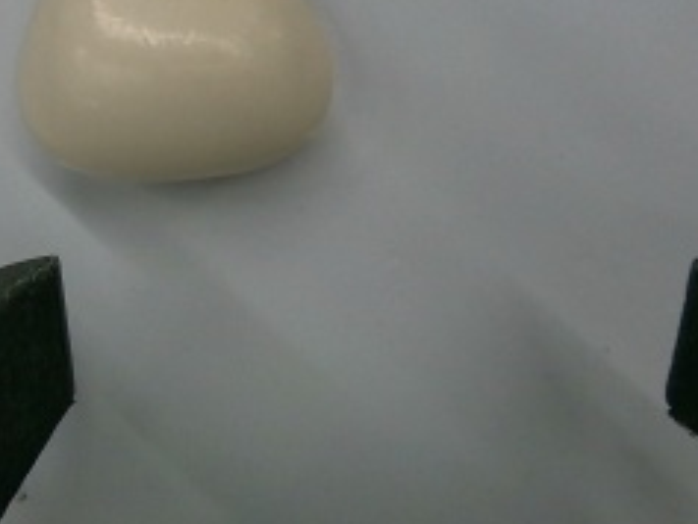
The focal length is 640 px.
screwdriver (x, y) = No screwdriver visible.
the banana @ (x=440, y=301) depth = Not visible.
soap pixel = (x=175, y=48)
